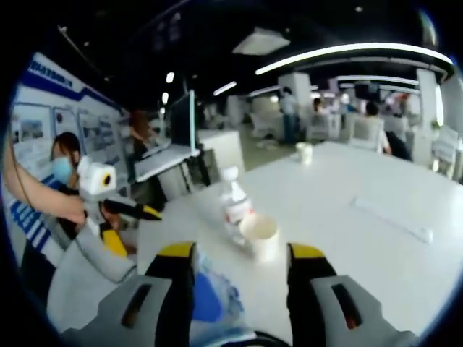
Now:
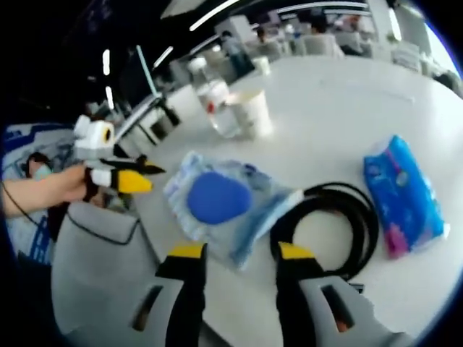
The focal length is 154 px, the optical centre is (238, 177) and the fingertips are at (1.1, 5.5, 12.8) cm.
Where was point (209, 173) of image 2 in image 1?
[202, 276]
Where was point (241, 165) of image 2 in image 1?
[229, 285]
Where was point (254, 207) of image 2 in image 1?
[220, 323]
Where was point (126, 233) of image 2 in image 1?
[120, 274]
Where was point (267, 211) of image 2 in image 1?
[224, 335]
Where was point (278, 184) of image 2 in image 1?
[244, 319]
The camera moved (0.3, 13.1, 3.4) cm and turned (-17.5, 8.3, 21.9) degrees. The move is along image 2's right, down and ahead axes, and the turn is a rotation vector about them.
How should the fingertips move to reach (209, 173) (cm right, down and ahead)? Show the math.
Same point in image 1: (202, 276)
Lens distortion: too large to triangulate
Depth by eye ≈ 24.2 cm
Right of the camera = (x - centre x) × depth / focal length = (209 - 238) × 24.2 / 154 = -4.6 cm
Down from the camera = (y - centre y) × depth / focal length = (173 - 177) × 24.2 / 154 = -0.6 cm
Offset = (right, down, depth) - fingertips = (-4.6, -0.6, 24.2) - (1.1, 5.5, 12.8) = (-5.7, -6.1, 11.4) cm
Between the fingers? no
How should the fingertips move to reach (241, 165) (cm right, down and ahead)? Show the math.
Same point in image 1: (229, 285)
Lens distortion: too large to triangulate
Depth by eye ≈ 23.7 cm
Right of the camera = (x - centre x) × depth / focal length = (241 - 238) × 23.7 / 154 = 0.5 cm
Down from the camera = (y - centre y) × depth / focal length = (165 - 177) × 23.7 / 154 = -1.8 cm
Offset = (right, down, depth) - fingertips = (0.5, -1.8, 23.7) - (1.1, 5.5, 12.8) = (-0.6, -7.3, 10.9) cm
Between the fingers? no
